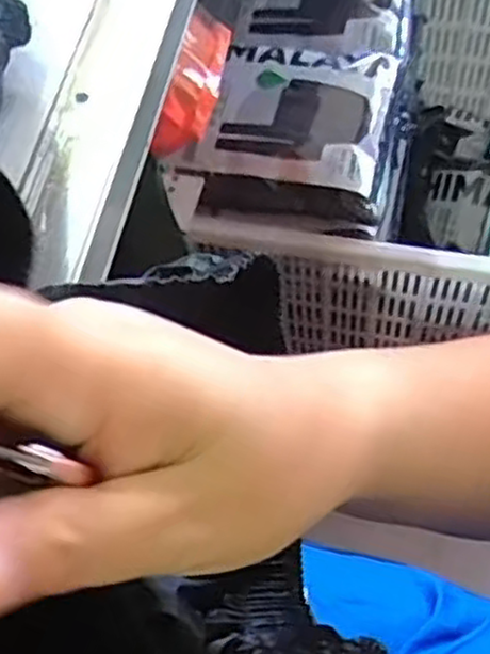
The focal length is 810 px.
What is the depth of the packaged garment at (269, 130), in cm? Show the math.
Endpoints: (167, 159), (391, 158)
Actual size ≈ 28.9 cm
Apparent size = √((391 - 167)² + (159 - 158)²) = 224 px
Depth = focal length · actual size / apparent size = 810 · 28.9 / 224 = 104.5 cm
